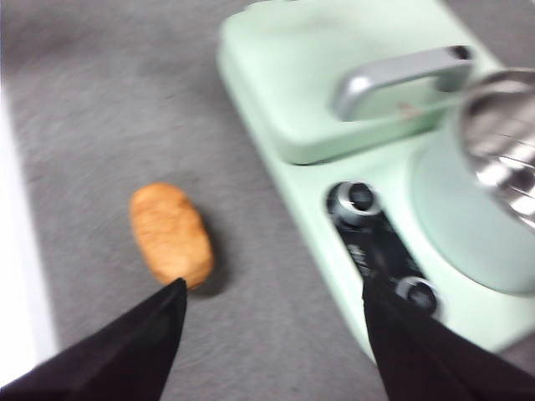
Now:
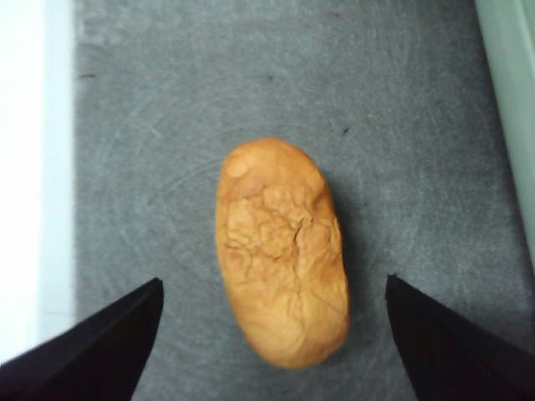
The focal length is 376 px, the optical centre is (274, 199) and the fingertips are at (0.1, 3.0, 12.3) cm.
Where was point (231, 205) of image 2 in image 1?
[140, 215]
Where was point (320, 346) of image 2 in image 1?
[199, 265]
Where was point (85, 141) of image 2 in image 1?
[40, 214]
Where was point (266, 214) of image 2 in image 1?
[158, 214]
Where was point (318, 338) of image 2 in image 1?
[196, 261]
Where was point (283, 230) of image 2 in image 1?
[169, 220]
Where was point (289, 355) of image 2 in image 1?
[185, 271]
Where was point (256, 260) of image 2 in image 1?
[157, 235]
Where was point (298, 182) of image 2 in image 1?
[172, 197]
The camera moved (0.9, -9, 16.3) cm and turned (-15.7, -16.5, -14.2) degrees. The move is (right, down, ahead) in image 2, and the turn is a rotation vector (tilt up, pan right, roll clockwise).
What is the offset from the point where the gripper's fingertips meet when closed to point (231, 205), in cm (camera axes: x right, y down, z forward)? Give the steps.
Match in image 1: (140, 215)
Lens distortion: small
With the camera's turn undone = (140, 215) rotated by (15.7, 16.5, 14.2) degrees = (263, 93)
Disparity in y = 93 - 205 = -112 px
Pixels from centre = 93 - 199 = -106 px
Depth = (focal length * move down - pixels from centre * move ahead) / disparity = (376 * (-9) - (-106) * 16.3) / (-112) = (-3384 - (-1727.8)) / (-112) = -1656.2 / (-112) = 14.8 cm
Right of the camera = (x - centre x) * depth / focal length = (231 - 274) * 14.8 / 376 = -1.7 cm
Down from the camera = (y - centre y) * depth / focal length = (205 - 199) * 14.8 / 376 = 0.2 cm
Offset = (right, down, depth) - fingertips = (-1.7, 0.2, 14.8) - (0.1, 3.0, 12.3) = (-1.8, -2.8, 2.5) cm
Would the fingertips close on that exact spot? no
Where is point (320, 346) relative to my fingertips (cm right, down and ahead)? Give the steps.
Match in image 1: (199, 265)
Lens distortion: small
With the camera's turn undone = (199, 265) rotated by (15.7, 16.5, 14.2) degrees = (307, 155)
Disparity in y = 155 - 346 = -191 px
Pixels from centre = 155 - 199 = -44 px
Depth = (focal length * move down - pixels from centre * move ahead) / disparity = (376 * (-9) - (-44) * 16.3) / (-191) = (-3384 - (-717.2)) / (-191) = -2666.8 / (-191) = 14.0 cm
Right of the camera = (x - centre x) * depth / focal length = (320 - 274) * 14.0 / 376 = 1.7 cm
Down from the camera = (y - centre y) * depth / focal length = (346 - 199) * 14.0 / 376 = 5.5 cm
Offset = (right, down, depth) - fingertips = (1.7, 5.5, 14.0) - (0.1, 3.0, 12.3) = (1.6, 2.5, 1.7) cm
Would the fingertips close on that exact spot? no
